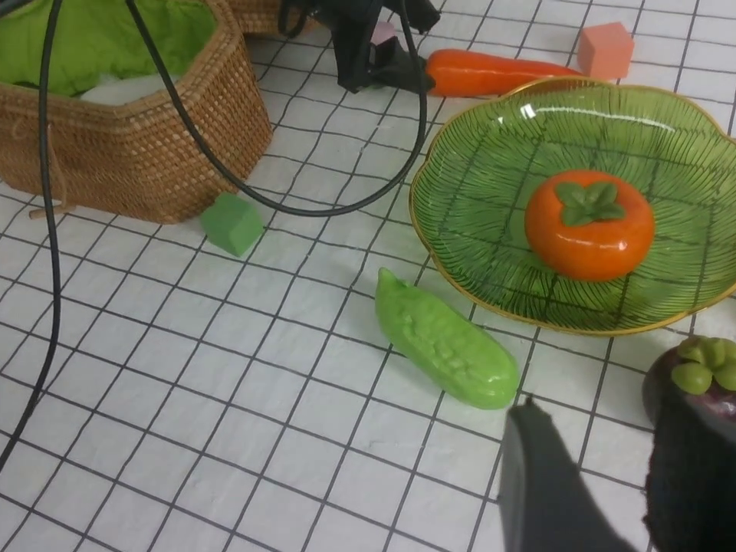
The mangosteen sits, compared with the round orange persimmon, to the right in the photo.
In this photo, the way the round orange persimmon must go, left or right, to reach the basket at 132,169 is left.
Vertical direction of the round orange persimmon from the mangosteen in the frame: up
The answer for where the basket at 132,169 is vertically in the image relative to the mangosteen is up.
